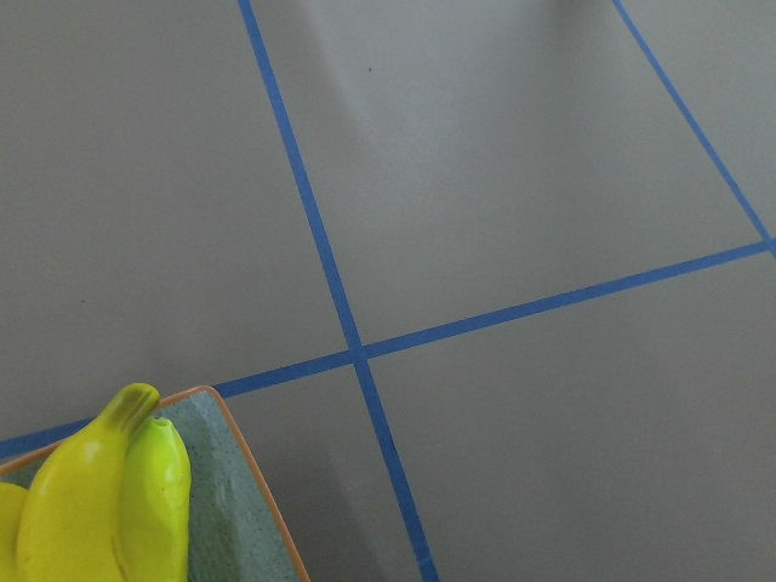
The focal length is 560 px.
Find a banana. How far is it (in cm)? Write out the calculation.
Location: (158, 469)
Endpoints: (121, 499), (188, 501)
Span in the image = √((188 - 121)² + (501 - 499)²) = 67 px
True span ≈ 3.1 cm
Depth = focal length × true span / span in the image = 560 × 3.1 / 67 = 25.9 cm
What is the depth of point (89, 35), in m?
0.46
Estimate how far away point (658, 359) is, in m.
0.45
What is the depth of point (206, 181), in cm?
42.7
